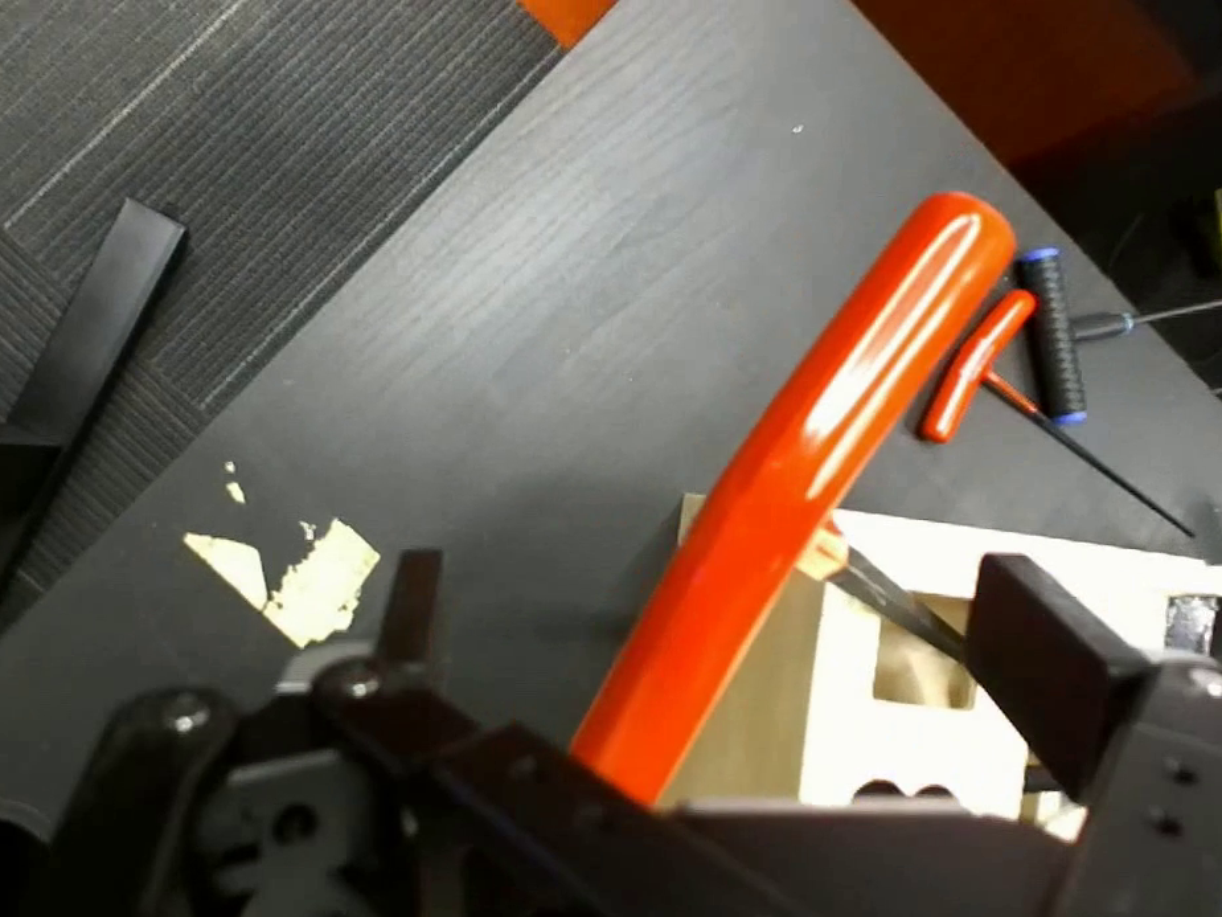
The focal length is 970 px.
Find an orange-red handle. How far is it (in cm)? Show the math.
Location: (971, 365)
Opposite edges: (929, 439), (1027, 293)
Span in the image = sqrt((1027 - 929)^2 + (439 - 293)^2) = 176 px
Actual span ≈ 7.8 cm
Depth = focal length * actual span / span in the image = 970 * 7.8 / 176 = 43.0 cm
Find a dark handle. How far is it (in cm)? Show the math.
Location: (1041, 262)
Opposite edges: (1036, 250), (1068, 425)
Span in the image = sqrt((1068 - 1036)^2 + (425 - 250)^2) = 178 px
Actual span ≈ 7.9 cm
Depth = focal length * actual span / span in the image = 970 * 7.9 / 178 = 43.1 cm
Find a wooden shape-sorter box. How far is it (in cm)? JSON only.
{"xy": [853, 716], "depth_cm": 28.8}
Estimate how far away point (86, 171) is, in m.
1.082
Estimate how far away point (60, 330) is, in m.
1.022
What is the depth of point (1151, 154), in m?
0.810
